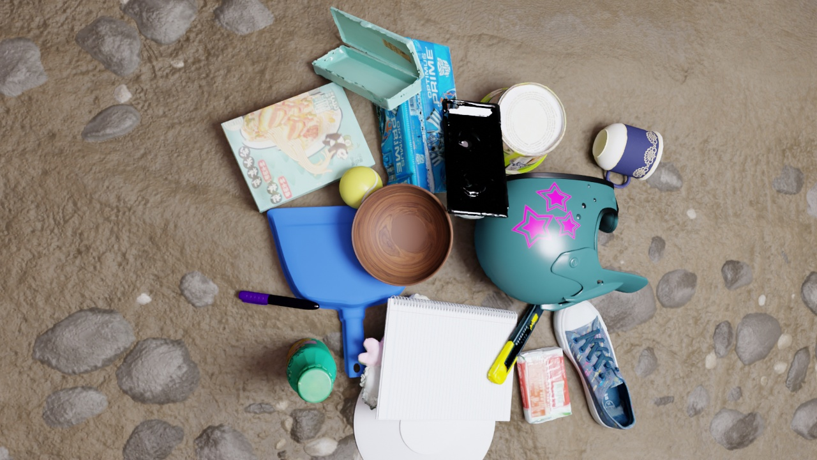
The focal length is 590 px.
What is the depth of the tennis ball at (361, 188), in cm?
88.3
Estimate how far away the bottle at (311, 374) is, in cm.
80.9
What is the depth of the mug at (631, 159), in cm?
100.3
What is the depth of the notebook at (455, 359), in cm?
90.9
